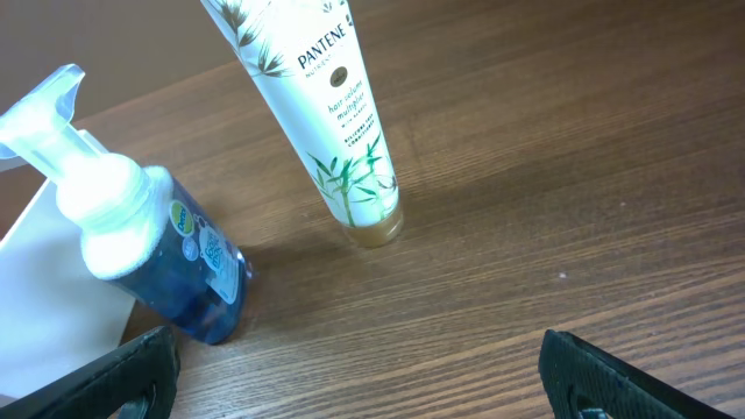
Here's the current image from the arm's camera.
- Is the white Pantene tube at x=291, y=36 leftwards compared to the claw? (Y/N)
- Y.
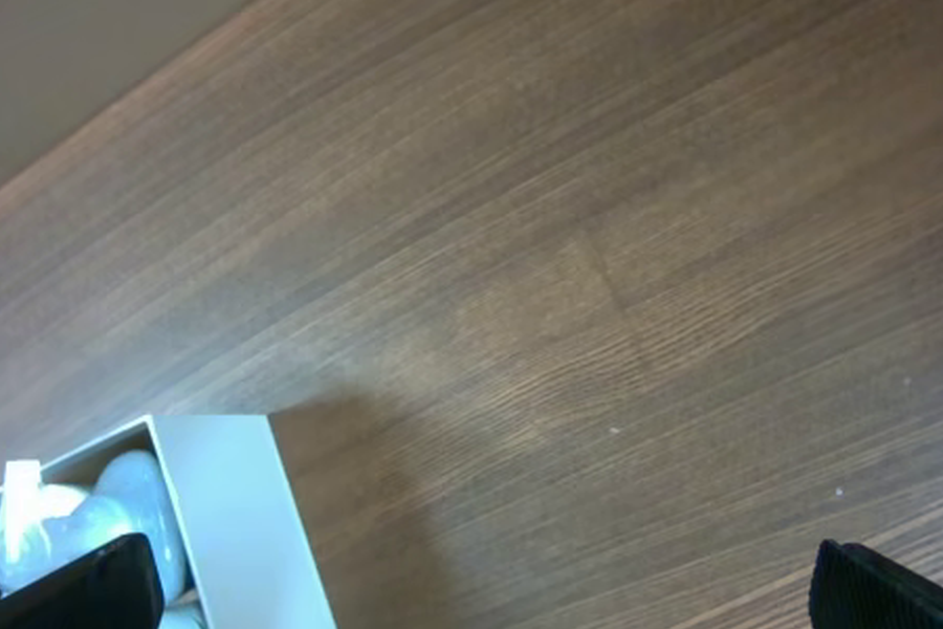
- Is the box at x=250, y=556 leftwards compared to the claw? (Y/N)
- Y.
